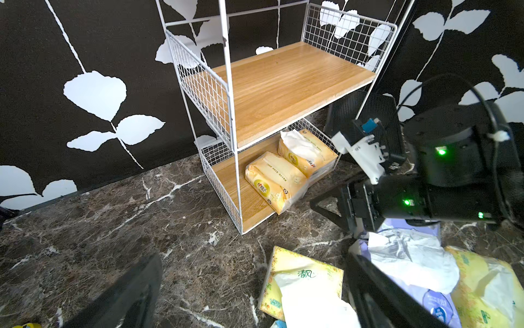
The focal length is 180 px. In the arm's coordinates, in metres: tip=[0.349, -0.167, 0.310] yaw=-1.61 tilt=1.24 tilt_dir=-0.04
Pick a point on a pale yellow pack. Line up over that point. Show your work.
Pale yellow pack: pixel (279, 181)
Going straight down, the gripper lands at: (254, 322)
Gap right in the image ≈ 0.051 m
Gap up in the image ≈ 0.213 m
Image right, in the arm's axes = (cos(yaw), sin(yaw)) = (cos(-1.61), sin(-1.61)) = (-0.039, -0.999)
Image up, in the arm's axes = (-sin(yaw), cos(yaw)) = (0.999, -0.039)
Move = gap right * image right + gap up * image up = 0.051 * (-0.039, -0.999) + 0.213 * (0.999, -0.039) = (0.211, -0.059) m
Target = tip + move = (0.349, -0.167) + (0.211, -0.059) = (0.560, -0.226) m
Distance to move = sqrt(0.211^2 + (-0.059)^2) = 0.219 m
Lined up already (within 0.02 m)? 0.219 >= 0.02, so no
